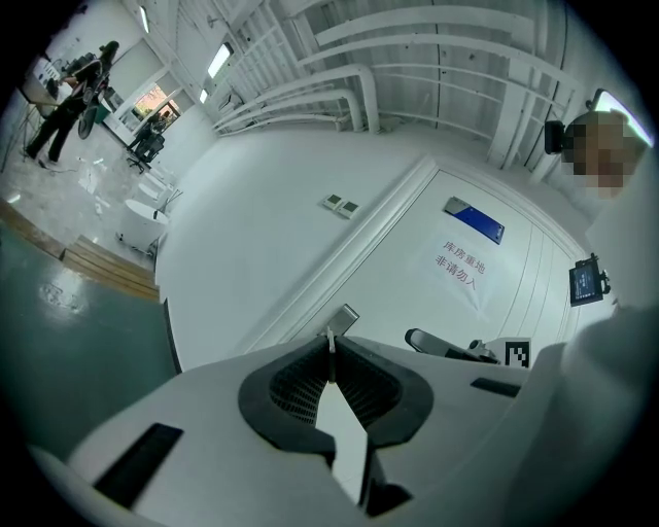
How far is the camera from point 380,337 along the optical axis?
48.3cm

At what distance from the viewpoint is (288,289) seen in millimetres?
655

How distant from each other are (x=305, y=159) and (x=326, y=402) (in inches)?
57.65

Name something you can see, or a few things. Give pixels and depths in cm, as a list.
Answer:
- small plate (347, 318): 53.5 cm

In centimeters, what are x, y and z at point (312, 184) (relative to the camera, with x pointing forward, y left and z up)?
(90.6, 10.5, 48.4)

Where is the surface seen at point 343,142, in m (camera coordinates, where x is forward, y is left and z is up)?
(1.041, -0.110, 0.942)

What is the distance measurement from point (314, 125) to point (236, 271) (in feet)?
5.69

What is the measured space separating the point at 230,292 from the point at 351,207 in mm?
784

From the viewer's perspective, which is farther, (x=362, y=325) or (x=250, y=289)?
(x=250, y=289)

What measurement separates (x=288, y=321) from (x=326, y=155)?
43.84 inches

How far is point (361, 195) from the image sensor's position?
747 millimetres

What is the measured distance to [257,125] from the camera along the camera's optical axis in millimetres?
1890

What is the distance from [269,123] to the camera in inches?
69.19

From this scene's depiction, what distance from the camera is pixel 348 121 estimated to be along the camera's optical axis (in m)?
1.07

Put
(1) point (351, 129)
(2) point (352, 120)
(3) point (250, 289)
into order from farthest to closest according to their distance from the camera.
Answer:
(1) point (351, 129) > (2) point (352, 120) > (3) point (250, 289)

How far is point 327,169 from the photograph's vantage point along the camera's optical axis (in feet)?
3.05

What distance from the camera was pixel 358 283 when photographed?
58.2 centimetres

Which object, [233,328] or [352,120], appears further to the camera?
[352,120]
